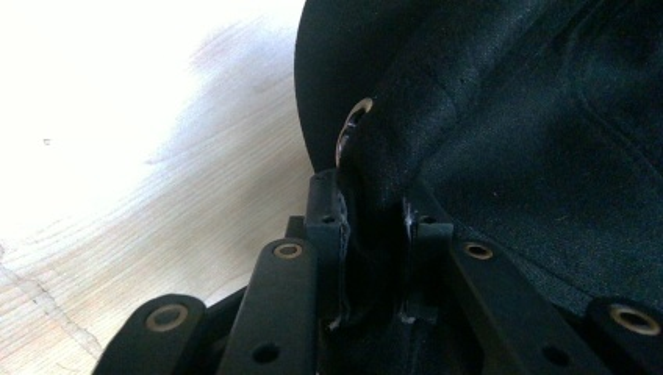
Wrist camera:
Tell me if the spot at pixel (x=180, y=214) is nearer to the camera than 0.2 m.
no

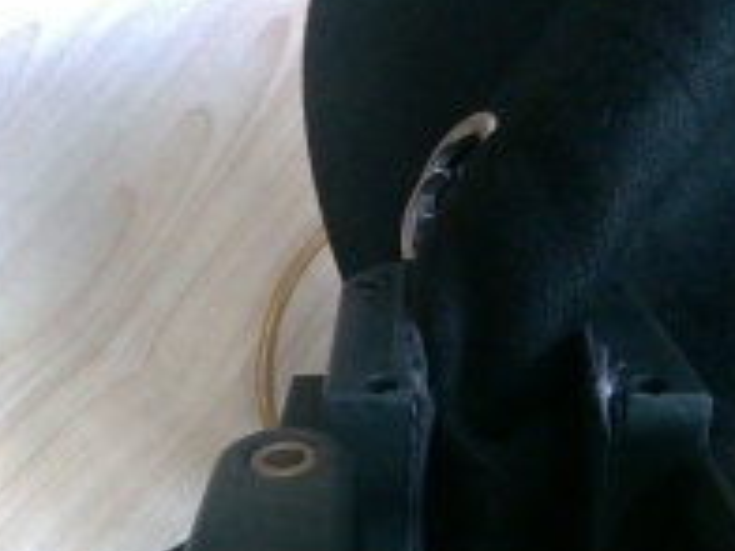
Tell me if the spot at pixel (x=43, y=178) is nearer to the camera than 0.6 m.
yes

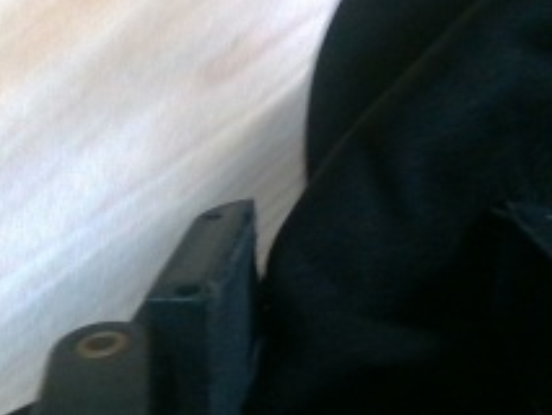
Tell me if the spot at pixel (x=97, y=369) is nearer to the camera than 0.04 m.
no

